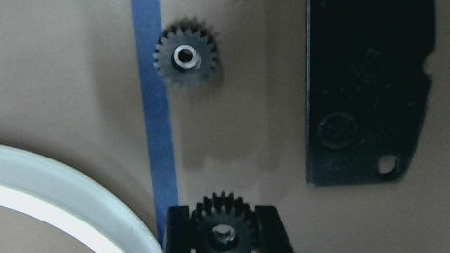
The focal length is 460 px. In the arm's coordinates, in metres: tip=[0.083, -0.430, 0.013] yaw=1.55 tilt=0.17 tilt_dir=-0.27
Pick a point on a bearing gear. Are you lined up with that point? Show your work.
Bearing gear: pixel (223, 239)
Going straight down, the gripper lands at: (221, 234)
Offset right in the picture ≈ 0.000 m
Offset up in the picture ≈ 0.009 m
Picture right, in the arm's axes = (cos(yaw), sin(yaw)) = (cos(1.55), sin(1.55)) = (0.021, 1.000)
Picture up, in the arm's axes = (-sin(yaw), cos(yaw)) = (-1.000, 0.021)
Move = offset right × picture right + offset up × picture up = 0.000 × (0.021, 1.000) + 0.009 × (-1.000, 0.021) = (-0.009, 0.000) m
Goal = tip + move = (0.083, -0.430) + (-0.009, 0.000) = (0.074, -0.430) m
Distance to move = √((-0.009)² + 0.000²) = 0.009 m
Lined up (within 0.02 m)? 0.009 < 0.02, so yes
